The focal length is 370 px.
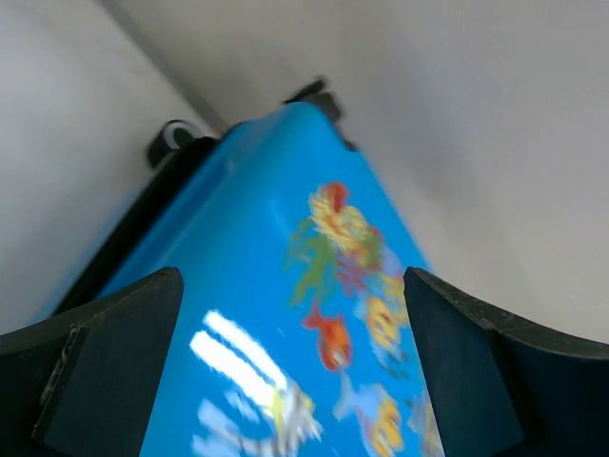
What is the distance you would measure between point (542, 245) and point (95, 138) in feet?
2.034

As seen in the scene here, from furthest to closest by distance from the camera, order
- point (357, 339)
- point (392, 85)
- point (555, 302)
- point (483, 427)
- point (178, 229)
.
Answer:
point (555, 302) → point (392, 85) → point (357, 339) → point (178, 229) → point (483, 427)

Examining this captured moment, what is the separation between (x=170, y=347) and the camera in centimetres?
17.0

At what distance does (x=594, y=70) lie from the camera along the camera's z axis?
1.255ft

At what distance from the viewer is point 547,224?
537 millimetres

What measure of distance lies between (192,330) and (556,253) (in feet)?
1.937

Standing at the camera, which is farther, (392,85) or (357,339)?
(392,85)

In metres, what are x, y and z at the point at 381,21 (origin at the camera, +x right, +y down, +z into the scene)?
(0.081, -0.234, 0.407)

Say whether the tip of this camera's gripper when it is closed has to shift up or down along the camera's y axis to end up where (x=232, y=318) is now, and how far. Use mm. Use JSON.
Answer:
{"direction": "down", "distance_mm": 29}

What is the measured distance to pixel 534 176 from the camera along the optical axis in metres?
0.489

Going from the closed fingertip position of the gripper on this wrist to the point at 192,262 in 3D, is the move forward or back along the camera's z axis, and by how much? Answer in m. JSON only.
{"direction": "forward", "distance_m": 0.049}

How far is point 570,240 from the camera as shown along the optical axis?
54.5 centimetres

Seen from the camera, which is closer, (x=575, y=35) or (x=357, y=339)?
(x=357, y=339)

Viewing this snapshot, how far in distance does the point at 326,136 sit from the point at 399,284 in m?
0.150

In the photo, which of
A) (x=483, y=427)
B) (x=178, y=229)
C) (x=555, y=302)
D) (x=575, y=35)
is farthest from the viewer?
(x=555, y=302)

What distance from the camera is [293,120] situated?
0.295 metres

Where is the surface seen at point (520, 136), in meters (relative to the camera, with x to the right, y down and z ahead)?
(0.263, -0.120, 0.457)

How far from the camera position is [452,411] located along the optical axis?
0.336 feet

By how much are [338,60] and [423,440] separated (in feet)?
1.358

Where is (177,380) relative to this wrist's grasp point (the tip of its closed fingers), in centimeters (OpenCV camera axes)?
(-5.3, 5.0, 1.9)

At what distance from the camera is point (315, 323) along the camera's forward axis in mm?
248

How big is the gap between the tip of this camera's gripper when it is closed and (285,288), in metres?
0.089

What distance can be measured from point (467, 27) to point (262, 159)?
0.290 m

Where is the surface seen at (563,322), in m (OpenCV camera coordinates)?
(0.473, 0.163, 0.679)

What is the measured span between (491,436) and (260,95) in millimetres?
513

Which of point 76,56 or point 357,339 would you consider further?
point 76,56

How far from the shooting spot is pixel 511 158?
0.481 metres
